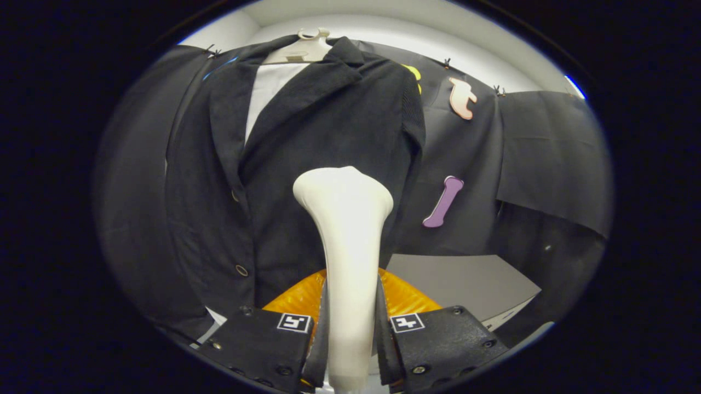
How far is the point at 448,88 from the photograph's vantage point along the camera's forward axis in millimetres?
600

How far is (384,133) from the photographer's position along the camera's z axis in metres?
0.208

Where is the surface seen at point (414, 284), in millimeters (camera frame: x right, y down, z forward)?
(123, 204, 310)

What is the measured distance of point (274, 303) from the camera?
0.078 metres

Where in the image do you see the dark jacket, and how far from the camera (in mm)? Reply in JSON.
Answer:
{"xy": [323, 142], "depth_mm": 194}

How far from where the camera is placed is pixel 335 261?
116mm

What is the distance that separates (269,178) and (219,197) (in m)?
0.079

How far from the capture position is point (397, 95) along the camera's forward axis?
0.210 metres

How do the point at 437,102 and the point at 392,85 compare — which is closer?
the point at 392,85

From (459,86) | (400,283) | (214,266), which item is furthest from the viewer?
(459,86)

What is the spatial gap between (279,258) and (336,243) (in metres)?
0.122

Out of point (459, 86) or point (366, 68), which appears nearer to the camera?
point (366, 68)

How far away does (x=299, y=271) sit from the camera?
204mm

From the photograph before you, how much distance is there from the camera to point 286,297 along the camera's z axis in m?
0.088

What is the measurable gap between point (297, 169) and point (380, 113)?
135 millimetres

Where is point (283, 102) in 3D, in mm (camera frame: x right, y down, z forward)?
(-87, -133, 168)

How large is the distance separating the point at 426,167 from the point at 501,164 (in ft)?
1.559

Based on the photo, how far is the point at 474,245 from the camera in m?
0.808
